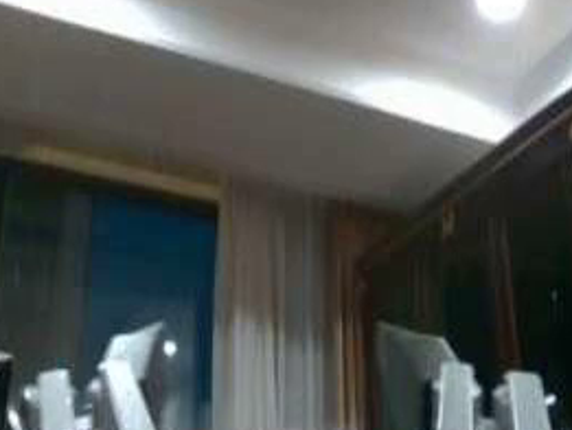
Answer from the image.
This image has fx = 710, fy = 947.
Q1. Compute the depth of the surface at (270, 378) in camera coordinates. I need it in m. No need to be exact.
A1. 3.70

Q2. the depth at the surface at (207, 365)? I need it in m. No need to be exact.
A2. 3.71

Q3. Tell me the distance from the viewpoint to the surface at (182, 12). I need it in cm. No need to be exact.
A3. 281

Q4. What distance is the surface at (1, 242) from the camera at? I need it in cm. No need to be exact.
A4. 348

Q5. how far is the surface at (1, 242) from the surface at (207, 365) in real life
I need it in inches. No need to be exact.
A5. 45

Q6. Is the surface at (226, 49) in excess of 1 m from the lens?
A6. yes

